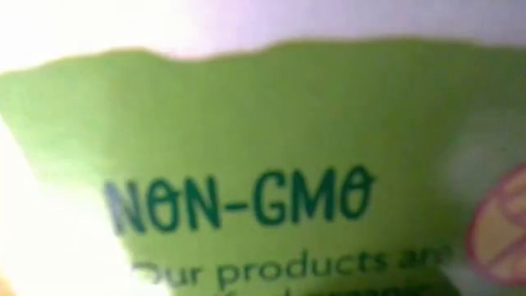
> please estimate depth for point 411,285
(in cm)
3.4 cm
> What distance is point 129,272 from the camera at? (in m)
0.031 m
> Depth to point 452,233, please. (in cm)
3.1 cm
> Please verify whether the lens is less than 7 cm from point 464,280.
yes
